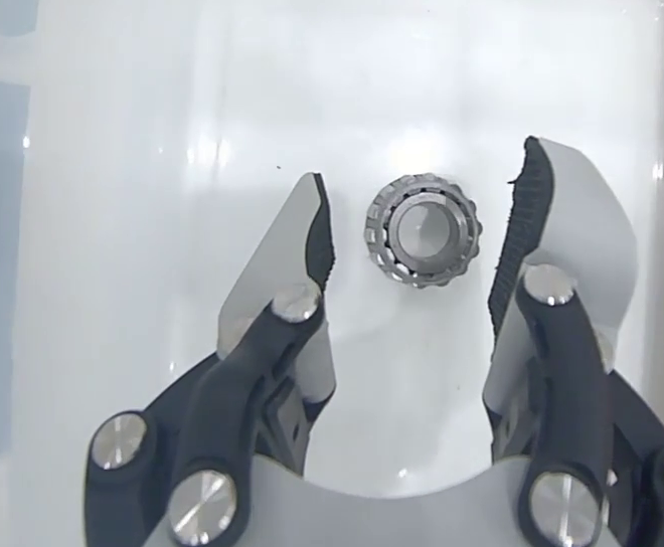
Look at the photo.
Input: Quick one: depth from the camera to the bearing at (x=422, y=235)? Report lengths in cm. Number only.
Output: 15.4
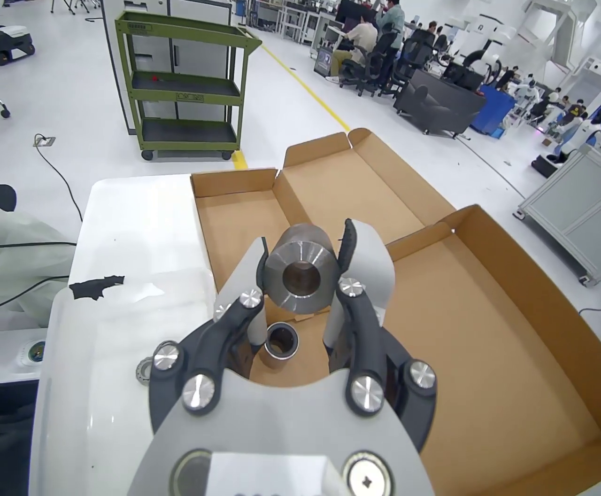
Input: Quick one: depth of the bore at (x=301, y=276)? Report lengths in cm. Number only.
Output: 11.5
